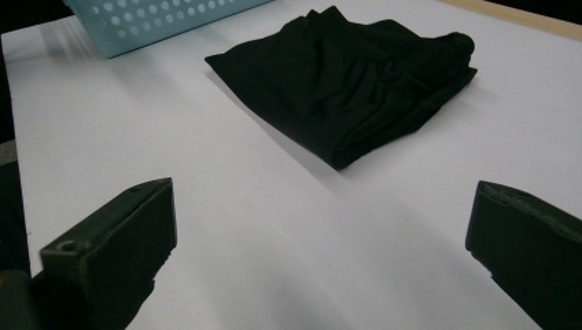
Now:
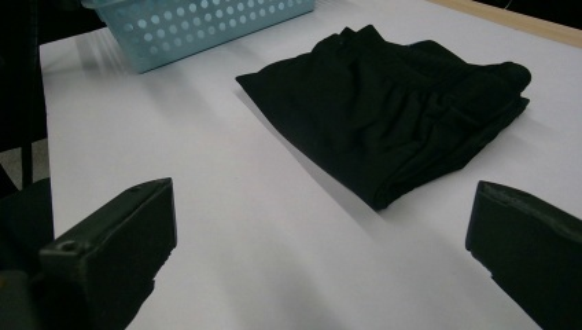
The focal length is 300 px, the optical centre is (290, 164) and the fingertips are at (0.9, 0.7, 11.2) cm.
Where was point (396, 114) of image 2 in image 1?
[355, 84]
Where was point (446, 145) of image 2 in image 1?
[400, 106]
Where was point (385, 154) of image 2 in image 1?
[343, 116]
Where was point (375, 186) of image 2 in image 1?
[333, 144]
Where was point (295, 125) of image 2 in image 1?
[262, 98]
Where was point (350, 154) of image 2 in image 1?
[311, 118]
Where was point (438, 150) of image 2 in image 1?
[392, 112]
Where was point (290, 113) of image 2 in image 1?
[257, 88]
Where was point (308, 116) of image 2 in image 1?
[274, 89]
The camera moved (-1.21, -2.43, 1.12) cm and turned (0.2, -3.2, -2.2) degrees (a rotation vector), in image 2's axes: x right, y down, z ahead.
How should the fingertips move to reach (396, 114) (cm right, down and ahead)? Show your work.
Same point in image 1: (355, 84)
Lens distortion: small
With the camera's turn undone = (355, 84) rotated by (-0.2, 3.2, 2.2) degrees = (376, 87)
Parallax in y = 87 - 114 = -27 px
Pixels from centre = 87 - 164 = -77 px
Depth = (focal length * move down - pixels from centre * move ahead) / parallax = (300 * (-2.43) - (-77) * 1.12) / (-27) = (-729 - (-86.24)) / (-27) = -642.76 / (-27) = 23.8 cm
Right of the camera = (x - centre x) * depth / focal length = (396 - 290) * 23.8 / 300 = 8.4 cm
Down from the camera = (y - centre y) * depth / focal length = (114 - 164) * 23.8 / 300 = -4.0 cm
Offset = (right, down, depth) - fingertips = (8.4, -4.0, 23.8) - (0.9, 0.7, 11.2) = (7.5, -4.7, 12.6) cm
Between the fingers? no
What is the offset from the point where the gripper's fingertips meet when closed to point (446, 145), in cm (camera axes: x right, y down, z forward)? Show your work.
Same point in image 1: (400, 106)
Lens distortion: small
With the camera's turn undone = (400, 106) rotated by (-0.2, 3.2, 2.2) degrees = (422, 110)
Parallax in y = 110 - 145 = -35 px
Pixels from centre = 110 - 164 = -54 px
Depth = (focal length * move down - pixels from centre * move ahead) / parallax = (300 * (-2.43) - (-54) * 1.12) / (-35) = (-729 - (-60.48)) / (-35) = -668.52 / (-35) = 19.1 cm
Right of the camera = (x - centre x) * depth / focal length = (446 - 290) * 19.1 / 300 = 9.9 cm
Down from the camera = (y - centre y) * depth / focal length = (145 - 164) * 19.1 / 300 = -1.2 cm
Offset = (right, down, depth) - fingertips = (9.9, -1.2, 19.1) - (0.9, 0.7, 11.2) = (9.0, -1.9, 7.9) cm
Between the fingers? no
